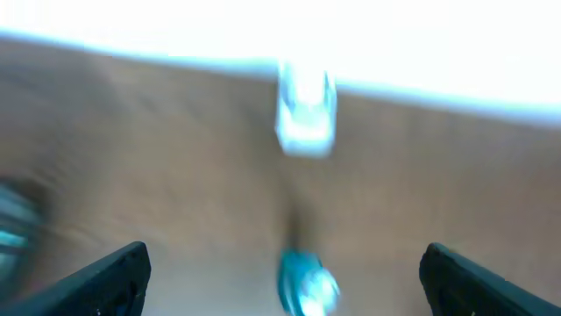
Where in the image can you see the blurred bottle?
(304,285)

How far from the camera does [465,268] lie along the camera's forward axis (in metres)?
0.074

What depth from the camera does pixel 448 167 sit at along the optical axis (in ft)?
1.884

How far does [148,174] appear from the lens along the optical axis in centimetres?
47.3

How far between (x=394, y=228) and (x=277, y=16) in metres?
0.410

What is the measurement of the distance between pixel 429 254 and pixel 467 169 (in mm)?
589

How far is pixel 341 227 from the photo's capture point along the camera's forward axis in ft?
1.608

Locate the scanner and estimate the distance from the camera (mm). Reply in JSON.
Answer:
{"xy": [304, 109], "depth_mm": 486}

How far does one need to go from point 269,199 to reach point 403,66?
346 millimetres

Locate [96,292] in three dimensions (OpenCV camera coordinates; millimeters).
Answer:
(-48, 35, 73)

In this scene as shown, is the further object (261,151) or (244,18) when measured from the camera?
(261,151)

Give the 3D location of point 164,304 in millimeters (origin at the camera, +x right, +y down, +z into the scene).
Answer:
(-169, 208, 404)

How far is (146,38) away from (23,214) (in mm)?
334

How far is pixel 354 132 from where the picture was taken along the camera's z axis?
571 mm

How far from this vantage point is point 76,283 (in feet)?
0.223

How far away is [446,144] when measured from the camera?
23.43 inches

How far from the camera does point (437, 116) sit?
62.1 cm

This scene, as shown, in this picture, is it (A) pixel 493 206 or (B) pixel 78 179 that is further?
(A) pixel 493 206

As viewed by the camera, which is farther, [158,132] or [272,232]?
[158,132]
